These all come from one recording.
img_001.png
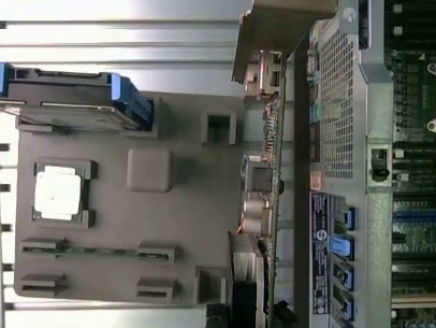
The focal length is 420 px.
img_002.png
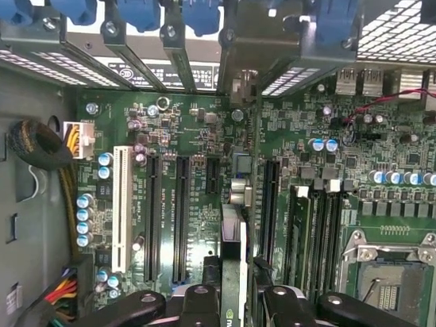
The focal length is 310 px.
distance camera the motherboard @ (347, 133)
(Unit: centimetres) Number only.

21.9

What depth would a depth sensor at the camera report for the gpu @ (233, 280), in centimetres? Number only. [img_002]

13.0

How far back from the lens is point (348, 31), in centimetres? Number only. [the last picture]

9.9

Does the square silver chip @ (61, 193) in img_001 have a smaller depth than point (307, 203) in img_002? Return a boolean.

false

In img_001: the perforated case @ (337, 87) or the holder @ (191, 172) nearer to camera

perforated case

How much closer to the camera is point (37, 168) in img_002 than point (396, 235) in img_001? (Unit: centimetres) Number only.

22.7

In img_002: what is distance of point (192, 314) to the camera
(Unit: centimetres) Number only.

8.8

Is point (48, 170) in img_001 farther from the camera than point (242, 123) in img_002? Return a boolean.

true

